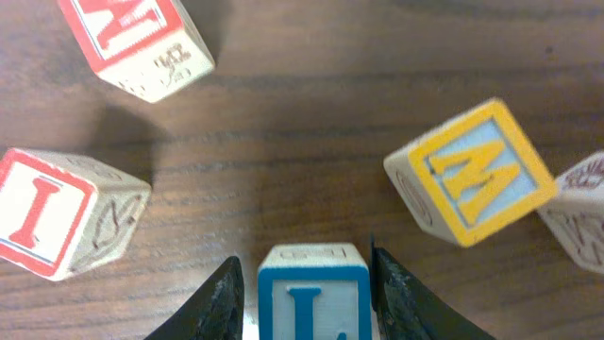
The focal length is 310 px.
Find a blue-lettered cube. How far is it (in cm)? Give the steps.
Pixel: (313, 275)
Edges: (259, 291), (369, 291)
Span in the image = 369 - 259 = 110 px
Actual span ~ 2.9 cm
Depth = focal length * actual span / span in the image = 310 * 2.9 / 110 = 8.2 cm
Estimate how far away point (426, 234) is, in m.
0.110
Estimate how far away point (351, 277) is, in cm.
8.2
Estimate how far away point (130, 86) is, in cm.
10.1
